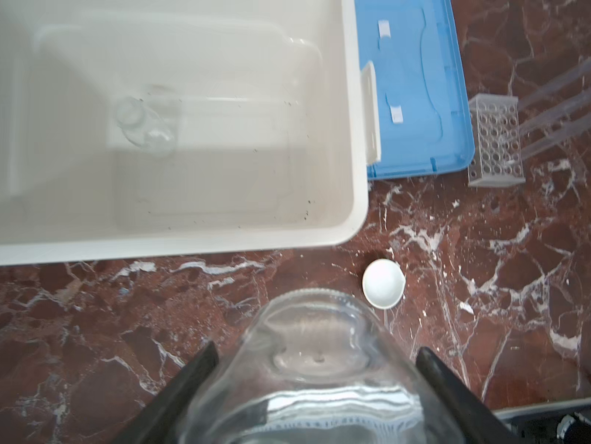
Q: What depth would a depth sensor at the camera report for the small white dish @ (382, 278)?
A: ~37.1 cm.
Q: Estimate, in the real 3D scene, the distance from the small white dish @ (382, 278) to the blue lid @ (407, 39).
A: ~37.6 cm.
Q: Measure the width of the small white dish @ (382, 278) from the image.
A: ~6.5 cm.
